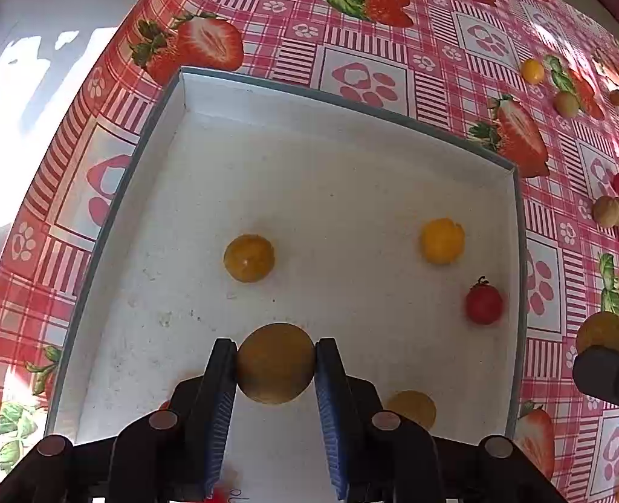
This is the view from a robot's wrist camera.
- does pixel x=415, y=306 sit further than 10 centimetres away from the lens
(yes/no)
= yes
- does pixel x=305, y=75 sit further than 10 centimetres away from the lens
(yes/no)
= yes
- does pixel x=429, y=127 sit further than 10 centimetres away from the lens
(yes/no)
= yes
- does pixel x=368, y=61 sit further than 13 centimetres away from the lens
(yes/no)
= yes
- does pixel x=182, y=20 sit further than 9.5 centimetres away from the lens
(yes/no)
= yes
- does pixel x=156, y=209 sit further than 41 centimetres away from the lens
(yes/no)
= no
